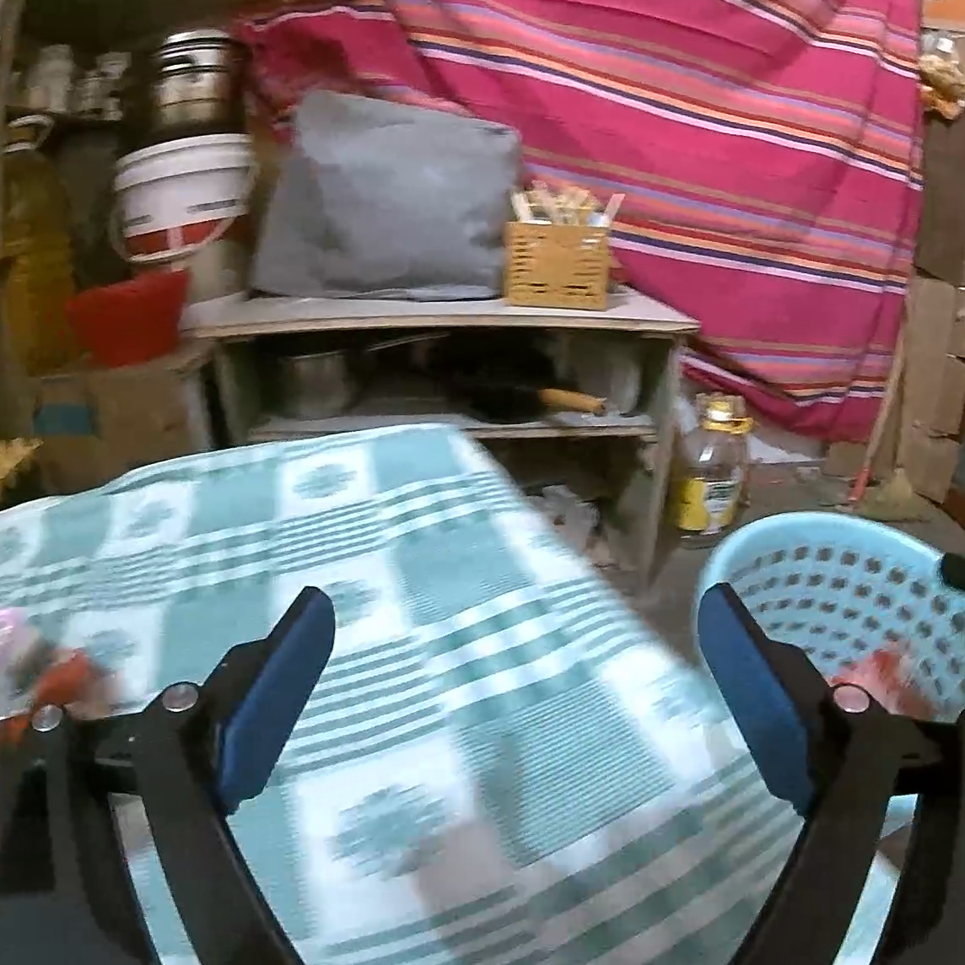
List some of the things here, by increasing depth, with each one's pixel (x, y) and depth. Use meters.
1. cardboard box: [94, 426]; 0.603 m
2. metal pot: [198, 76]; 0.622 m
3. white plastic bucket: [175, 199]; 0.716 m
4. yellow woven basket: [547, 265]; 0.748 m
5. metal pot: [318, 385]; 0.853 m
6. plastic oil bottle: [711, 484]; 1.084 m
7. cardboard box: [930, 309]; 1.215 m
8. cardboard box: [929, 463]; 1.287 m

